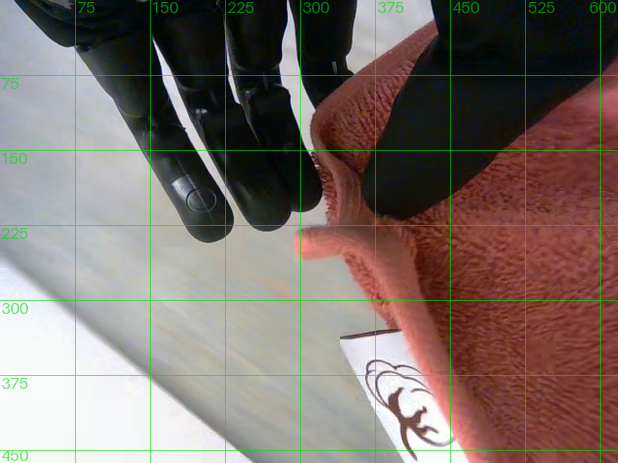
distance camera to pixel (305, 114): 22.6 inches
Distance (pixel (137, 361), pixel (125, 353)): 1.1 inches
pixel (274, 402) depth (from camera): 20.8 inches
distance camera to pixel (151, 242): 24.2 inches
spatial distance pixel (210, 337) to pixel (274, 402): 5.3 inches
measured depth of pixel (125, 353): 23.6 inches
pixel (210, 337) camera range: 22.2 inches
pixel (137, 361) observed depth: 23.3 inches
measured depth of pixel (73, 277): 25.4 inches
